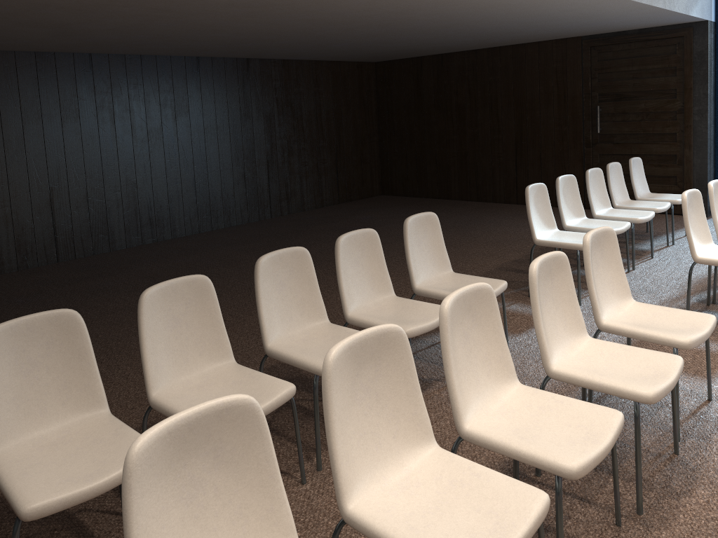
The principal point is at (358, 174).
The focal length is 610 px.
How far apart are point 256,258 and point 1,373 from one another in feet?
15.6

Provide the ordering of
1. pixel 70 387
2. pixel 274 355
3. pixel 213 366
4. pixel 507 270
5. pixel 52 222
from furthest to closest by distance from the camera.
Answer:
pixel 52 222
pixel 507 270
pixel 274 355
pixel 213 366
pixel 70 387

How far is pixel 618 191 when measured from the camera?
6.55m

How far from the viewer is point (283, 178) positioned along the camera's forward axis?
9.74m

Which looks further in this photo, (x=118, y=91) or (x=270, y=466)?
(x=118, y=91)

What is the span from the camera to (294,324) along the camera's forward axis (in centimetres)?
316

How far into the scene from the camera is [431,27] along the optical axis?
22.4 ft

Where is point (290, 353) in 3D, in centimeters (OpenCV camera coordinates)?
(-32, 84, 288)

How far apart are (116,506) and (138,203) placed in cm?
581

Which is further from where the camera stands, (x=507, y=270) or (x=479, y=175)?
(x=479, y=175)

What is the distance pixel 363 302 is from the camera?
11.5 ft

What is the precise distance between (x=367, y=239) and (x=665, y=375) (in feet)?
5.57

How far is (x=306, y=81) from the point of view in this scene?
1003 cm

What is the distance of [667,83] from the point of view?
7.95 m

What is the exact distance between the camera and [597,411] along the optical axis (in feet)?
7.19

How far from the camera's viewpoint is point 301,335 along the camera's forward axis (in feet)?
10.3

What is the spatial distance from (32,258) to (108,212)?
1008 millimetres

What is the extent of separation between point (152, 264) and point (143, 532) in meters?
5.86

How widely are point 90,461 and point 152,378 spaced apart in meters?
0.46

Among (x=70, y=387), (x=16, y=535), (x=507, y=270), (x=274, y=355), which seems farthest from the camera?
(x=507, y=270)

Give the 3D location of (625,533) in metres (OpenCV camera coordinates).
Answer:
(0.97, 1.31, 2.24)

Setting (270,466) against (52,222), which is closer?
(270,466)

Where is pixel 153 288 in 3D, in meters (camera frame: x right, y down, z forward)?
(-0.87, 0.48, 2.59)
